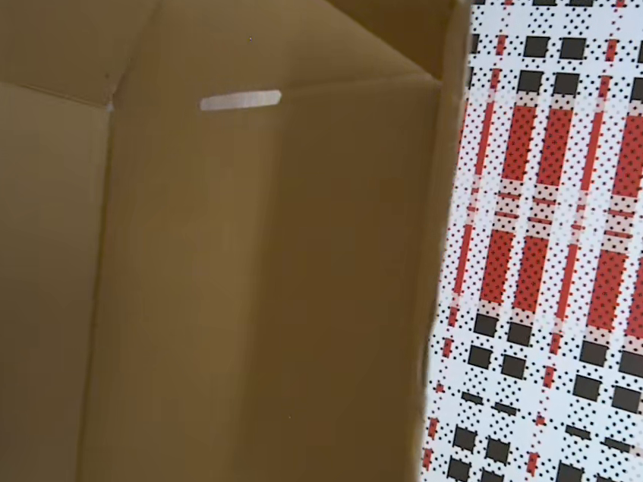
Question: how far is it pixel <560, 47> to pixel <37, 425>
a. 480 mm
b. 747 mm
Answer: a

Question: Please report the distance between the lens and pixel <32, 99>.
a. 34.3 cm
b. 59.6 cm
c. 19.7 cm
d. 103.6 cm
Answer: c

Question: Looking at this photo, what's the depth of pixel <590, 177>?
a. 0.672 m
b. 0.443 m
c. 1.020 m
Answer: b

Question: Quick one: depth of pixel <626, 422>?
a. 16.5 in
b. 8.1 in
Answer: a

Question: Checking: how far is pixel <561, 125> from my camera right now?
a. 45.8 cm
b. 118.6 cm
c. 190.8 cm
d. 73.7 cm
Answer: a

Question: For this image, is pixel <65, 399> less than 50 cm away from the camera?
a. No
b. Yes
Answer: b

